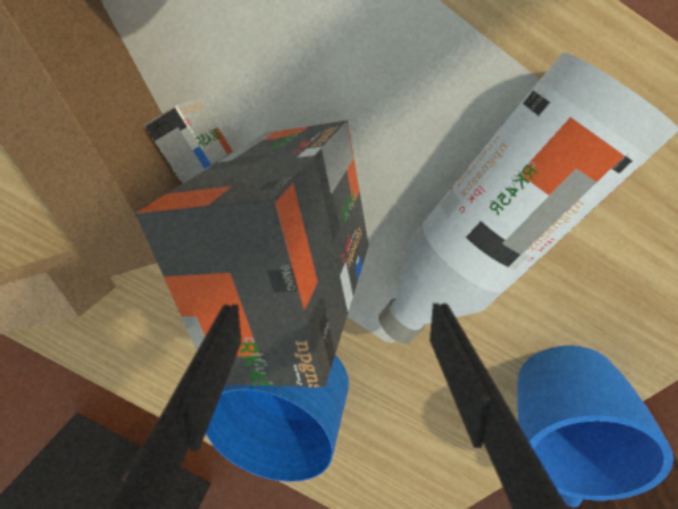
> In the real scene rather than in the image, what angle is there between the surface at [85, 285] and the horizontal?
90 deg
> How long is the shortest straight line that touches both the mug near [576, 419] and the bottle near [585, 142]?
78 millimeters
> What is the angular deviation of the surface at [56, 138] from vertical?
90 deg
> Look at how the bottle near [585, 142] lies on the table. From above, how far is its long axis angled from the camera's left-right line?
59 deg
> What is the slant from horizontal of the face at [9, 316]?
0 deg
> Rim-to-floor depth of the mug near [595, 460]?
67 millimeters
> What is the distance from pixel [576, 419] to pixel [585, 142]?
168 millimeters
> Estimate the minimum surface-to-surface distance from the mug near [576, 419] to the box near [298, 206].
148 millimeters
